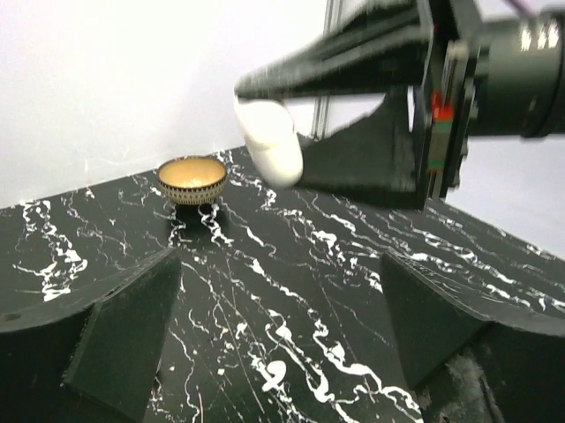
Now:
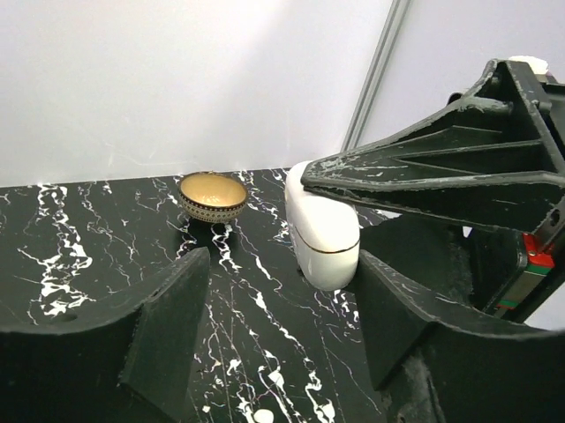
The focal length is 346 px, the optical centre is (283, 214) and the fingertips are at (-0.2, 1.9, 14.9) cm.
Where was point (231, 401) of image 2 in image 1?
[244, 360]
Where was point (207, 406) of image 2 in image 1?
[221, 369]
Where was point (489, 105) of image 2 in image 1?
[393, 1]
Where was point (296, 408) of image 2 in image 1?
[306, 355]
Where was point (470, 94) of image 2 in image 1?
out of view
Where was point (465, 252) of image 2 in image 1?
[409, 141]
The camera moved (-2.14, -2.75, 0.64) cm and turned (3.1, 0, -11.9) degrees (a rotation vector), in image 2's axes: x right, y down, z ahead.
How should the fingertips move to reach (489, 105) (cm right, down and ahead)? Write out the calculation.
Same point in image 1: (393, 1)
Lens distortion: small
Corrected for the turn = (393, 1) rotated by (-3.1, 0, 11.9) degrees = (428, 52)
Shift in x = 428 − 489 = -61 px
Pixels from centre = 428 − 283 = 145 px
Depth = (focal length × move right − pixels from centre × move ahead) / shift = (346 × (-2.14) − 145 × 0.64) / (-61) = (-740.44 − 92.8) / (-61) = -833.24 / (-61) = 13.7 cm
Right of the camera ≈ 8.3 cm
Down from the camera ≈ -4.4 cm
From the fingertips = (right, down, depth) − fingertips = (8.3, -4.4, 13.7) − (-0.2, 1.9, 14.9) = (8.5, -6.3, -1.2) cm
Between the fingers? no
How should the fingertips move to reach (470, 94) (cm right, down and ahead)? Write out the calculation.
Same point in image 1: out of view, so can't triangulate
Depth by eye ≈ 14.8 cm
Right of the camera = (x − centre x) × depth / focal length = (470 − 283) × 14.8 / 346 = 8.0 cm
Down from the camera = (y − centre y) × depth / focal length = (94 − 214) × 14.8 / 346 = -5.1 cm
From the fingertips = (right, down, depth) − fingertips = (8.0, -5.1, 14.8) − (-0.2, 1.9, 14.9) = (8.2, -7.0, -0.1) cm
Between the fingers? no
